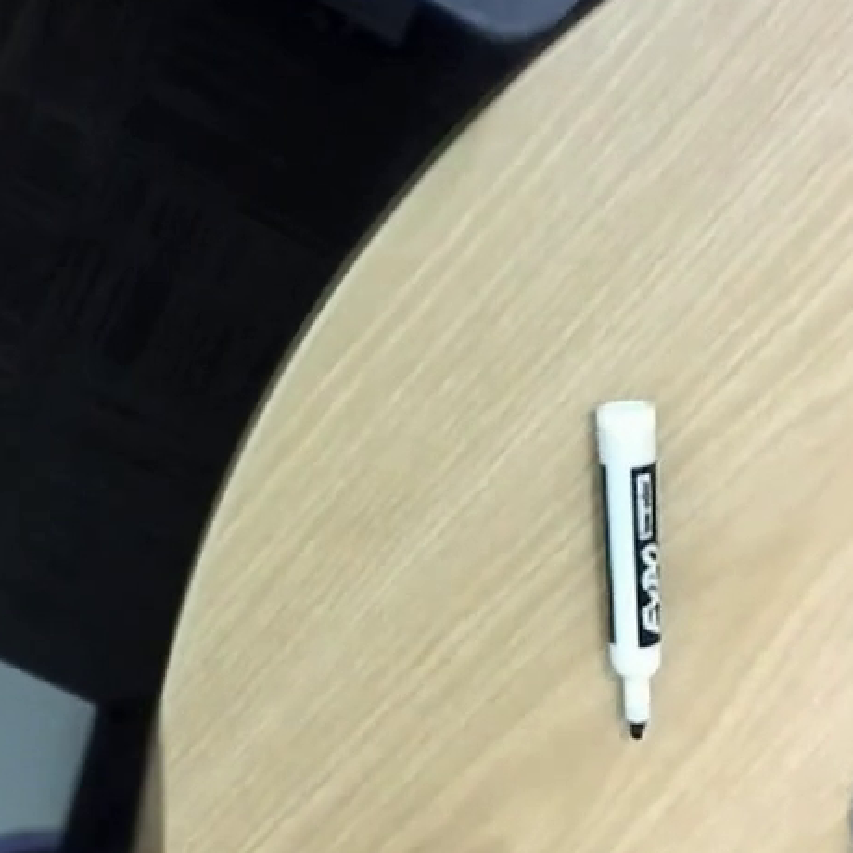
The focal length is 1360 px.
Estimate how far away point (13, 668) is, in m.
1.167
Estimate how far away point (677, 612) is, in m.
0.474
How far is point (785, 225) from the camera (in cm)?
43.1
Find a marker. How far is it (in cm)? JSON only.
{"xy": [623, 416], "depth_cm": 43.9}
